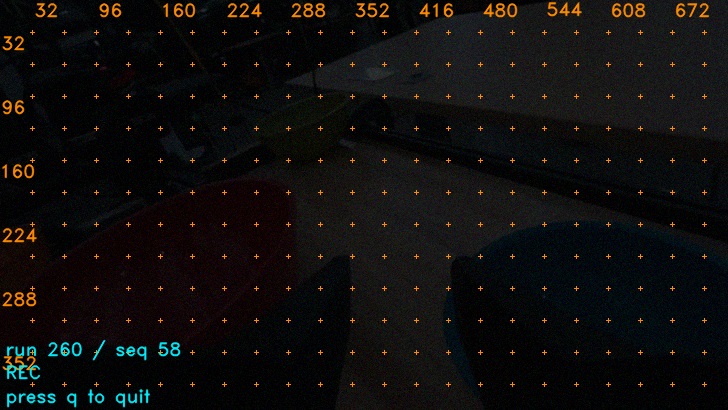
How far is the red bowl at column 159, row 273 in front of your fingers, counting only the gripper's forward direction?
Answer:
The red bowl at column 159, row 273 is 20.3 cm ahead.
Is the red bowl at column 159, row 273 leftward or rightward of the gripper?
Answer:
Hmm, left.
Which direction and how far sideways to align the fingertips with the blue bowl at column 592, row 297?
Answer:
Estimate: 13.3 cm right.
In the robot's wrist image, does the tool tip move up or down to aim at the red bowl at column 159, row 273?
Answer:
That's a move down.
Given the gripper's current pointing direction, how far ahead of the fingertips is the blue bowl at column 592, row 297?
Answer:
10.1 cm forward.
